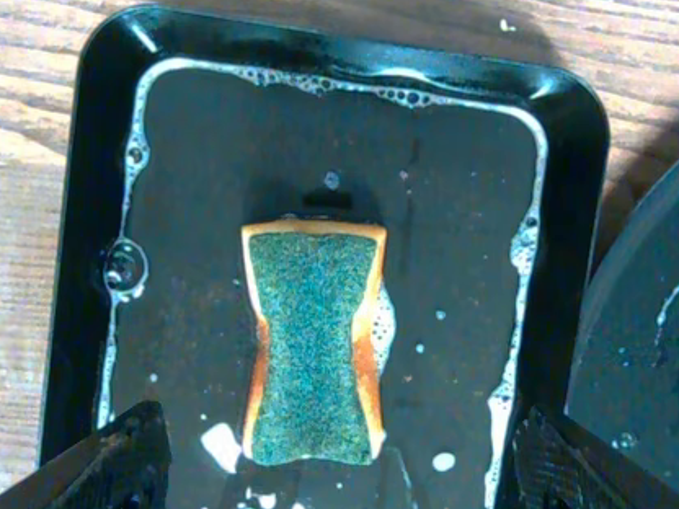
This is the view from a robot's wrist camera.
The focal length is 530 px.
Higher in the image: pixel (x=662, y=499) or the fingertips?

The fingertips.

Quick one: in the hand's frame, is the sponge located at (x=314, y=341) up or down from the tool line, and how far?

Down 44 mm.

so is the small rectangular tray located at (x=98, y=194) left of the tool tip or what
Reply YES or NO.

YES.

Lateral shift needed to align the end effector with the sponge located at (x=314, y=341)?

Left 10 mm.

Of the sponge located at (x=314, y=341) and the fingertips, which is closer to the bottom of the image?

The fingertips.

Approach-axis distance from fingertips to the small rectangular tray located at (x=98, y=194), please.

113 mm.

